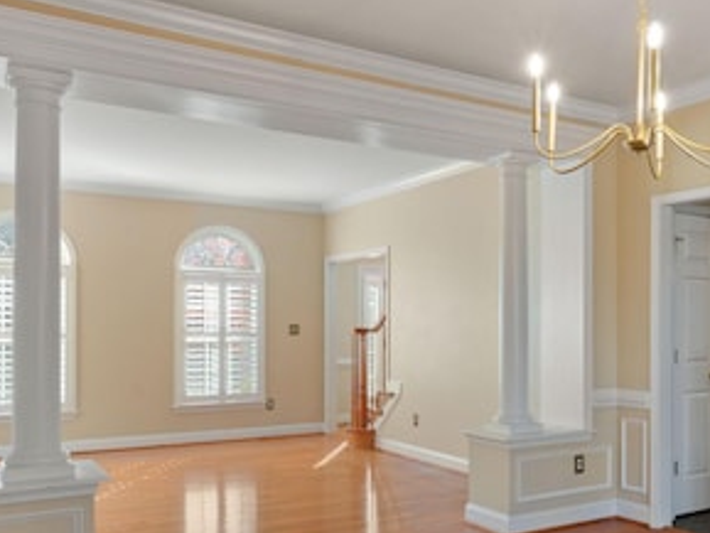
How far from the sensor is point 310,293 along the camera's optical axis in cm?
947

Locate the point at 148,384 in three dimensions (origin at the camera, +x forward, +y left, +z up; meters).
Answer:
(8.55, 2.17, -1.30)

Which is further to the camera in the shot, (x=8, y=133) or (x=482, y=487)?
(x=8, y=133)

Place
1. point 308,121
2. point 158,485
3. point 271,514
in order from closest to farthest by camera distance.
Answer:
point 308,121 → point 271,514 → point 158,485

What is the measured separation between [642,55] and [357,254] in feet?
22.2

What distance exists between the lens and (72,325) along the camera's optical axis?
828cm

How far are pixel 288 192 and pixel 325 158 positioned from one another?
1831 mm

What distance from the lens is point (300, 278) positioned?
9.44m

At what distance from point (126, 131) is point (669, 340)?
431 centimetres

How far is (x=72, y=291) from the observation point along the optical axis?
27.3 feet

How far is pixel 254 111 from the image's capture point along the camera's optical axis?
13.7 feet

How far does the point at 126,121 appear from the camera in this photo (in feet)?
19.6

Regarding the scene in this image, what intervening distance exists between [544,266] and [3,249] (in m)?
5.49

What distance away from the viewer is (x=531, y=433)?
4.75 m

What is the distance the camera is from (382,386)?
8703mm

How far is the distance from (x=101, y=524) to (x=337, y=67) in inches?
131

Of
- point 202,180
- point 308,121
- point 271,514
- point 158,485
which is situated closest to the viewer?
point 308,121

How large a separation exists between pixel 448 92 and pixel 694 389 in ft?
8.40

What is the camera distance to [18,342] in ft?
11.7

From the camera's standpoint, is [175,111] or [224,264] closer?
[175,111]

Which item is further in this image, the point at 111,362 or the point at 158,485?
the point at 111,362

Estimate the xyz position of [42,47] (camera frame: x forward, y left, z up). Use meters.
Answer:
(3.68, 1.33, 0.94)

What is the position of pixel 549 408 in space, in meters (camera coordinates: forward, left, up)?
(5.21, -1.38, -1.01)
